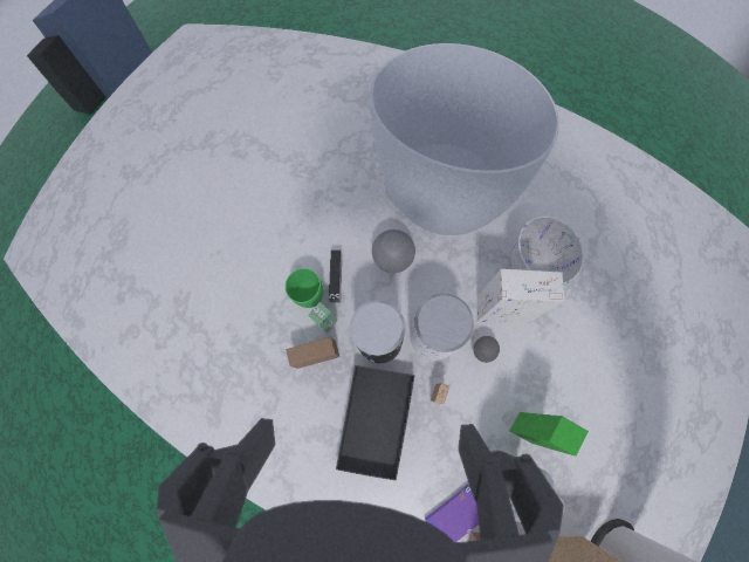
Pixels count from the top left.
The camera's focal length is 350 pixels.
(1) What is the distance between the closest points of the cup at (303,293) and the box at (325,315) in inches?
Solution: 0.6
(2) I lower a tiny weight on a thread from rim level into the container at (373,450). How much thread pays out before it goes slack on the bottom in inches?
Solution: 1.1
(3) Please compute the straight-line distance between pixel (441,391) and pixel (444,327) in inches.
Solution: 3.7
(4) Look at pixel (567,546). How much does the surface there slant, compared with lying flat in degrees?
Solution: 90
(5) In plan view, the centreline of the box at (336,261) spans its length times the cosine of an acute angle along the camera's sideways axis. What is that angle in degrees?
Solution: 90
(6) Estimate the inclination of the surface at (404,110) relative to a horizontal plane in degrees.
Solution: 83
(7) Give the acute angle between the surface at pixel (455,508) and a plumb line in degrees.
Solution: 89
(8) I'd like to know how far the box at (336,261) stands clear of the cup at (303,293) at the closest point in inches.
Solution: 0.4
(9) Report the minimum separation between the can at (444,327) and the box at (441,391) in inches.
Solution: 1.4
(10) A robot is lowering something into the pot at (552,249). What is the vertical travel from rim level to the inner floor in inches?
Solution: 2.6
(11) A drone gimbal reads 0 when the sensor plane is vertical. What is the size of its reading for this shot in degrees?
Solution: 72
